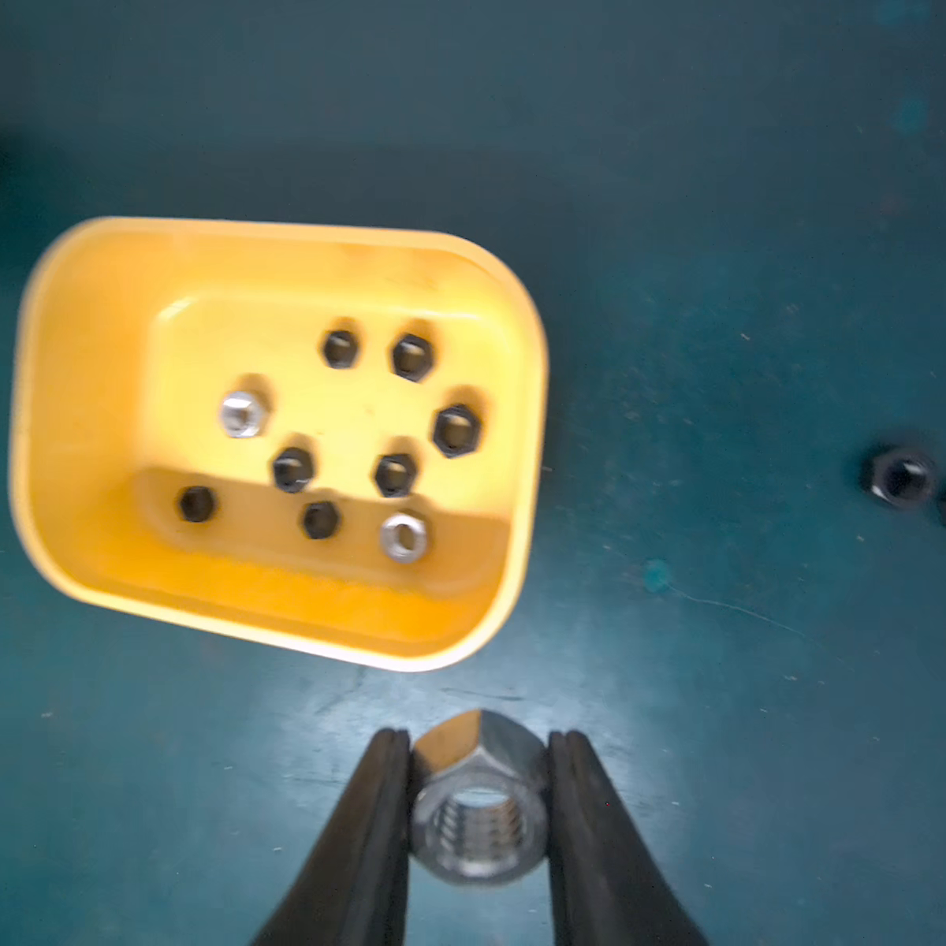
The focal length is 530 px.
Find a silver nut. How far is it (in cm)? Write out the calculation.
Position in the image: (479, 822)
Endpoints: (415, 796), (546, 798)
Apparent size = √((546 - 415)² + (798 - 796)²) = 131 px
True size ≈ 2.0 cm
Distance from the camera = focal length · true size / apparent size = 530 · 2.0 / 131 = 8.1 cm
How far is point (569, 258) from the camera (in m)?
0.264
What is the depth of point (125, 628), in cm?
32.0
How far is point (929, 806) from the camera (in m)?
0.232
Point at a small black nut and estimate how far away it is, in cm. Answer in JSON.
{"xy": [900, 474], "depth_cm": 22.8}
